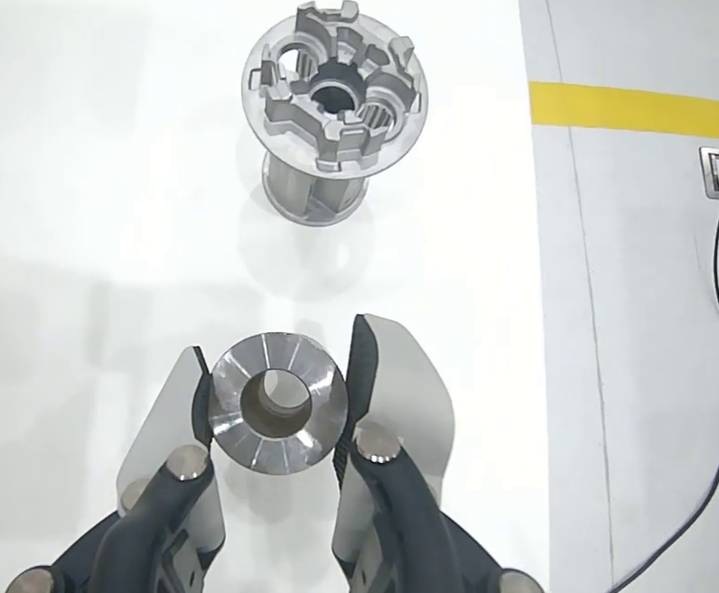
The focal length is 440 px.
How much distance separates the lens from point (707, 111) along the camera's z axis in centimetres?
110.7

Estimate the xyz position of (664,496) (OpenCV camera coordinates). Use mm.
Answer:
(553, 370, 848)

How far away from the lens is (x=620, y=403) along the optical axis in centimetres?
87.5

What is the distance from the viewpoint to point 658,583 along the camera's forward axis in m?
0.798

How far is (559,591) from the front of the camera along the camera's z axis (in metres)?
0.735

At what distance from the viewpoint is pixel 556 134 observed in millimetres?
994

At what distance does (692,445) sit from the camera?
887mm

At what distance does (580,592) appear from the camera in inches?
29.22

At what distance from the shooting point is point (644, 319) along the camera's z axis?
3.059ft

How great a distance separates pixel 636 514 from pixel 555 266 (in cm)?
46.7

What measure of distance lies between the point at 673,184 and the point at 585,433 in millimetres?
581

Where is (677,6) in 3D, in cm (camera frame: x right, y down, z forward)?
(76.7, -69.8, 117.8)

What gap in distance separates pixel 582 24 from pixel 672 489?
997 mm

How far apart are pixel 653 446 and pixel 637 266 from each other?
346 millimetres

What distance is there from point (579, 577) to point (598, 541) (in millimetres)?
69

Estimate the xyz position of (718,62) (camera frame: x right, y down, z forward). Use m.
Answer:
(0.846, -0.551, 1.159)

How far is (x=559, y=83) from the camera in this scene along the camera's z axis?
103.2 cm
